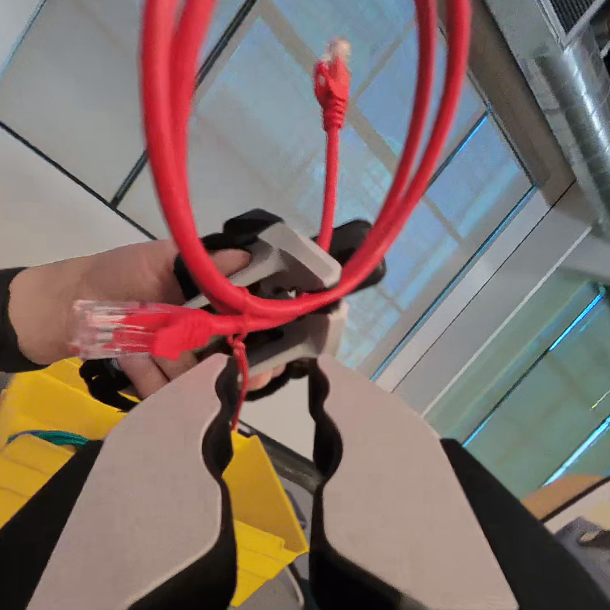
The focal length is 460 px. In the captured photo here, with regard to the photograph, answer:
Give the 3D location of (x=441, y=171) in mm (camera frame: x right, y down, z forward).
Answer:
(928, -856, 3460)

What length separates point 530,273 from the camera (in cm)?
352.8

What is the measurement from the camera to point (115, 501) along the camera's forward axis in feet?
0.240

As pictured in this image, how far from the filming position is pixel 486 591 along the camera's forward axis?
61 mm

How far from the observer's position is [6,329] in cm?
25.0

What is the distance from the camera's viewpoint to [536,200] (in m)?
3.717

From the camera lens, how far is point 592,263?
339.9 centimetres

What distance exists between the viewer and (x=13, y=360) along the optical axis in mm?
260

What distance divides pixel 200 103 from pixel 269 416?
206.6 cm

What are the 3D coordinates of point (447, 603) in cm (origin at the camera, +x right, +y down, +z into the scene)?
(2.0, 4.3, 5.9)

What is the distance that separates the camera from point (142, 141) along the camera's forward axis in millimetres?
2686

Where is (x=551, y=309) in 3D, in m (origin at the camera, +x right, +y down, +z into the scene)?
(1.841, 0.095, 3.608)

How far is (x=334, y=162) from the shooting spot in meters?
0.230
